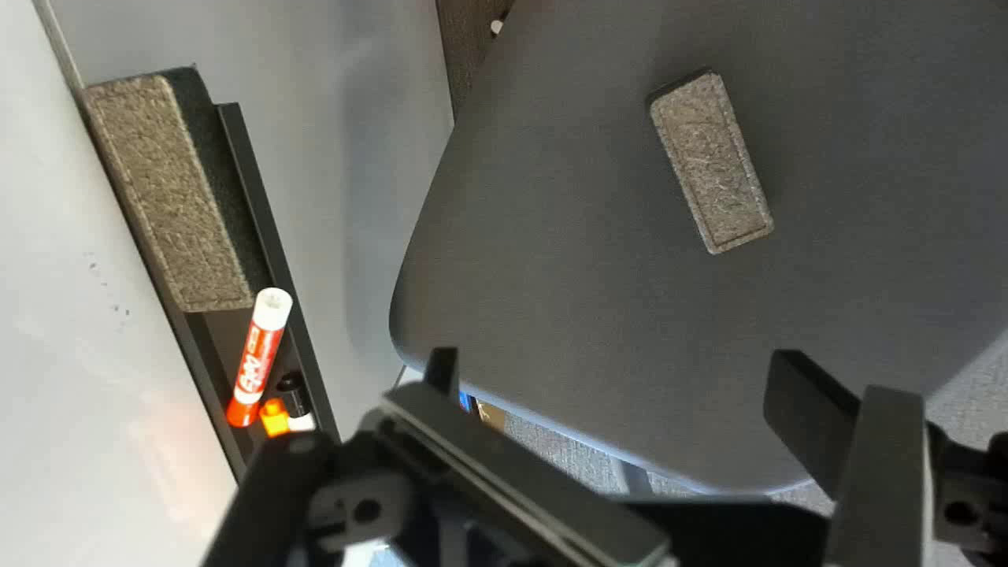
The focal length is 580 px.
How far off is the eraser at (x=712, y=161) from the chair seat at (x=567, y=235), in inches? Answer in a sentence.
The real-world distance between the chair seat at (x=567, y=235) and the eraser at (x=712, y=161) is approximately 4.9 in.
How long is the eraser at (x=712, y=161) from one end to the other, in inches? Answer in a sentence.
Taking its longest dimension, the eraser at (x=712, y=161) measures about 5.4 in.
